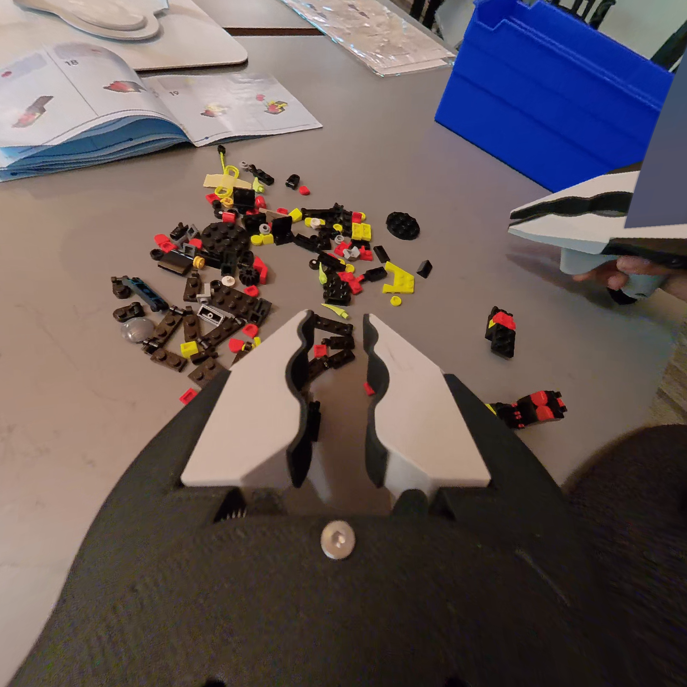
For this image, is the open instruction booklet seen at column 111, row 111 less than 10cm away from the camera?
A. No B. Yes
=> A. No
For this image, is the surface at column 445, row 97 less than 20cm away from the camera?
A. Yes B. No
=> B. No
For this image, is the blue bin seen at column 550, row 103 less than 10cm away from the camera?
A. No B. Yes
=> A. No
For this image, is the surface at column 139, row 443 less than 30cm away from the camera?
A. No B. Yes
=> B. Yes
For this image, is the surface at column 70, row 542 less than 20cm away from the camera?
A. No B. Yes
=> B. Yes
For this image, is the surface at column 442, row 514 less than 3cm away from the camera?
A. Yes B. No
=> B. No
